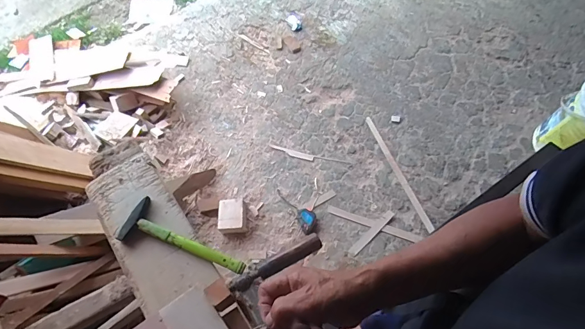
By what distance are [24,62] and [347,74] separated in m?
1.539

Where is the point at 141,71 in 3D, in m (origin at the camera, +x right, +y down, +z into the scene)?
(-0.630, -0.386, 1.522)

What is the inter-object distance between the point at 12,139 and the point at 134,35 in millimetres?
932

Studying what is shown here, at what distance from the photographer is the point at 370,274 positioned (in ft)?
1.344

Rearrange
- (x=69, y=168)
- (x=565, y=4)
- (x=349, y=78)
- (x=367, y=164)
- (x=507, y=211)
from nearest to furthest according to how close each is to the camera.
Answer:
(x=507, y=211) → (x=69, y=168) → (x=367, y=164) → (x=349, y=78) → (x=565, y=4)

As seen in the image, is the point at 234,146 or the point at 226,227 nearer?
the point at 226,227

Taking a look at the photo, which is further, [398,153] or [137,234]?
[398,153]

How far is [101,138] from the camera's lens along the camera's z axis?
148.1 centimetres

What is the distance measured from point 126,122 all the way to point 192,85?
1.140 feet

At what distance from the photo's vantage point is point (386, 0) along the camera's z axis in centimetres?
191.6

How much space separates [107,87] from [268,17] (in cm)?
85.2

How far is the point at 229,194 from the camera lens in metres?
1.453

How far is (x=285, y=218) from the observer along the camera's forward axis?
4.617 ft

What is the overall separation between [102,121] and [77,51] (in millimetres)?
550

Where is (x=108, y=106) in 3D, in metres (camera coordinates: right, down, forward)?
(-0.798, -0.251, 1.580)

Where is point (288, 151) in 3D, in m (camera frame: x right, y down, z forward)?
(-0.018, -0.055, 1.539)

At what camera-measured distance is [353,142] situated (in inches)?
61.41

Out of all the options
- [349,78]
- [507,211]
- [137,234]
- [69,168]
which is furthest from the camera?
[349,78]

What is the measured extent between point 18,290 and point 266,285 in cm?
85.8

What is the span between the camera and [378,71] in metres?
1.708

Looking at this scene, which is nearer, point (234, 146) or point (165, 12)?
point (234, 146)

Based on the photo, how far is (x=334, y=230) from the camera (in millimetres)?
1394

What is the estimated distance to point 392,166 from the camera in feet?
4.922
